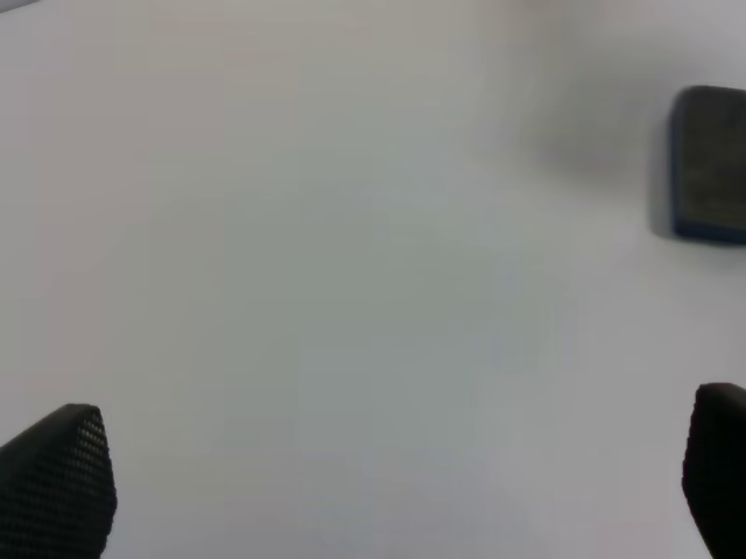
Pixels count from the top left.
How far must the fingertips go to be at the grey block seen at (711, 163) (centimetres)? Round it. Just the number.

39

